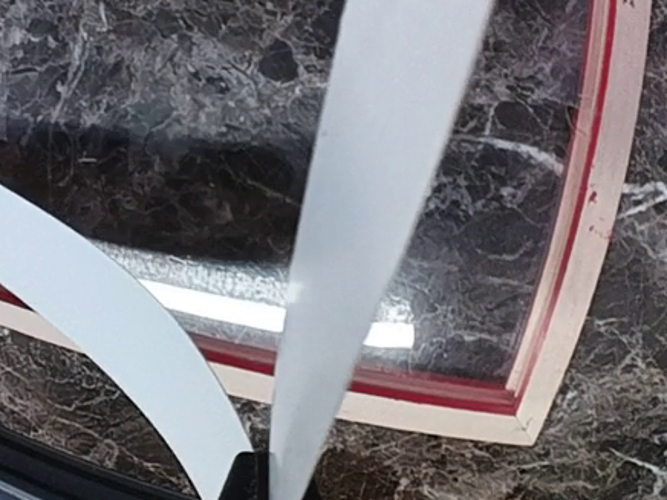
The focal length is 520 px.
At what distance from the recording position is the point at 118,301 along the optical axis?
0.18 metres

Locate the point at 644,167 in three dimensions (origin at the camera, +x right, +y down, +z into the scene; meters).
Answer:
(0.135, -0.032, 0.198)

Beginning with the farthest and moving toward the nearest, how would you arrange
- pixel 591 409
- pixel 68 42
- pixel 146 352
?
pixel 591 409
pixel 68 42
pixel 146 352

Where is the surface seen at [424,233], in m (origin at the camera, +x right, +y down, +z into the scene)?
(0.038, -0.007, 0.215)

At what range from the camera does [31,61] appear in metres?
0.21

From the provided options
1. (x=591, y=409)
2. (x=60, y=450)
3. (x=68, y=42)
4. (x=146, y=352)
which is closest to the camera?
(x=146, y=352)

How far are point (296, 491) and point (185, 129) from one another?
0.17m

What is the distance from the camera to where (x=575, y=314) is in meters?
0.20

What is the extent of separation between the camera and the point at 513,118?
197mm

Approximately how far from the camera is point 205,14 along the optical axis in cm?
19.6

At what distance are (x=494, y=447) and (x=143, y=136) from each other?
0.23 metres

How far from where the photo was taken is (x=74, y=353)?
0.26m

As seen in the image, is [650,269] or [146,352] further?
[650,269]

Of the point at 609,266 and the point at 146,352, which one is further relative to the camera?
the point at 609,266

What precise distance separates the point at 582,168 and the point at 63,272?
205mm

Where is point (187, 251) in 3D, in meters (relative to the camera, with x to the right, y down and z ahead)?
(-0.065, 0.001, 0.229)

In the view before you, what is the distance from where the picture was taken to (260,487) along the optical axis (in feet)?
0.26

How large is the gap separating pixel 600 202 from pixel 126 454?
10.85 inches

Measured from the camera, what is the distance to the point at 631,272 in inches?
8.37

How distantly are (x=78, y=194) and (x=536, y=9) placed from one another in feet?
0.72

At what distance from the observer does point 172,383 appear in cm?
17.8

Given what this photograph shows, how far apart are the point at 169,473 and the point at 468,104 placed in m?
0.25
